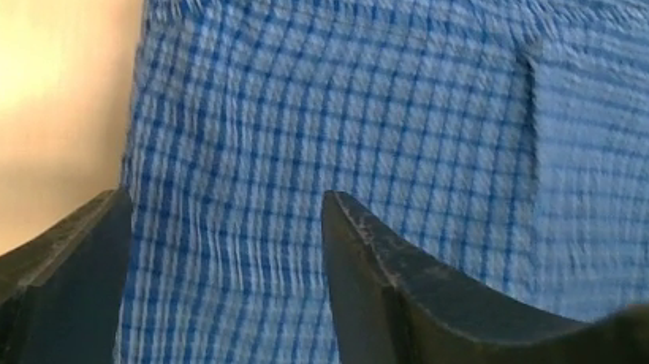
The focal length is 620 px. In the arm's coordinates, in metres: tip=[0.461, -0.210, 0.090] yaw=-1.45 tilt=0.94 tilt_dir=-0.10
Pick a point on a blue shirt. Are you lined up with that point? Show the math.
Blue shirt: at (372, 143)
Where the gripper would land if lowered vertically: (183, 188)
Error right in the image ≈ 0.067 m
Error up in the image ≈ 0.015 m
Image right, in the arm's axes = (cos(yaw), sin(yaw)) = (cos(-1.45), sin(-1.45)) = (0.121, -0.993)
Image up, in the arm's axes = (-sin(yaw), cos(yaw)) = (0.993, 0.121)
Move = error right × image right + error up × image up = 0.067 × (0.121, -0.993) + 0.015 × (0.993, 0.121) = (0.023, -0.065) m
Target = tip + move = (0.461, -0.210) + (0.023, -0.065) = (0.484, -0.275) m
Length of the move = √(0.023² + (-0.065)²) = 0.069 m
Lined up (within 0.02 m)? 0.069 ≥ 0.02, so no
